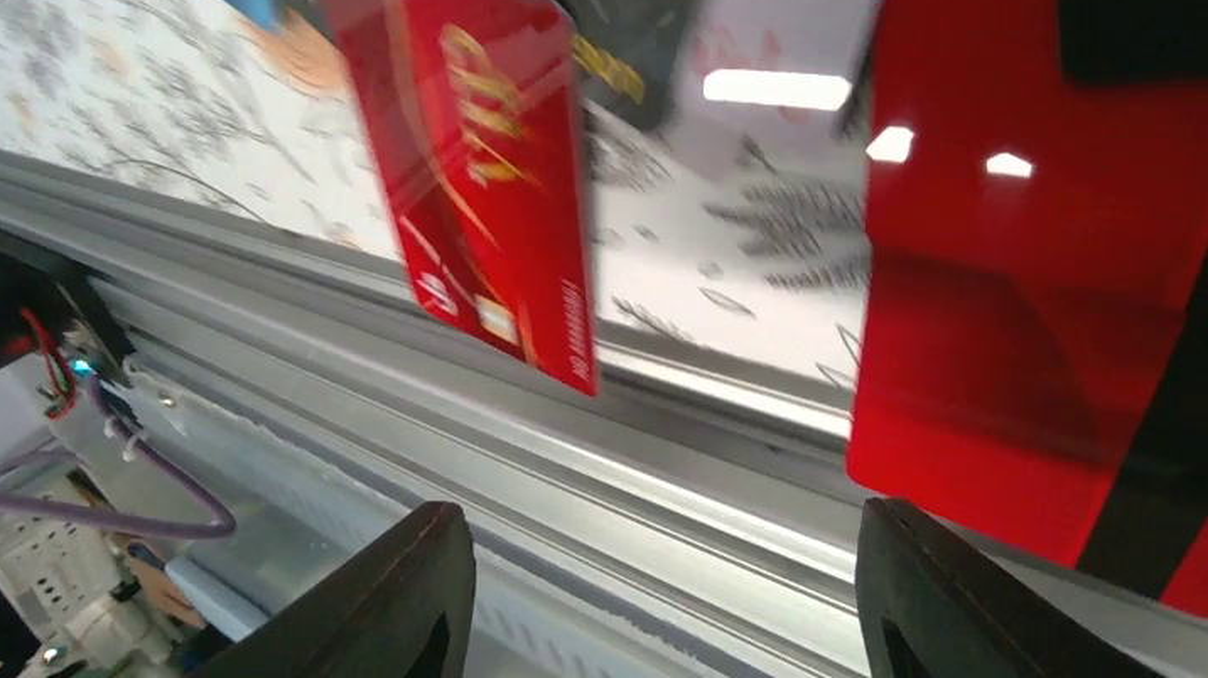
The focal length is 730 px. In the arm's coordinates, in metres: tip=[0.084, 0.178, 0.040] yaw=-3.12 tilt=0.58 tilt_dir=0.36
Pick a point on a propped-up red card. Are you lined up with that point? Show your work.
Propped-up red card: at (454, 41)
Going straight down, the gripper lands at: (788, 377)
Offset right in the picture ≈ -0.059 m
Offset up in the picture ≈ 0.047 m
Picture right, in the arm's axes = (cos(yaw), sin(yaw)) = (cos(-3.12), sin(-3.12)) = (-1.000, -0.022)
Picture up, in the arm's axes = (-sin(yaw), cos(yaw)) = (0.022, -1.000)
Move = offset right · picture right + offset up · picture up = -0.059 · (-1.000, -0.022) + 0.047 · (0.022, -1.000) = (0.060, -0.046) m
Goal = tip + move = (0.084, 0.178) + (0.060, -0.046) = (0.144, 0.132) m
Length of the move = √(0.060² + (-0.046)²) = 0.076 m
Lined up (within 0.02 m)? 0.076 ≥ 0.02, so no
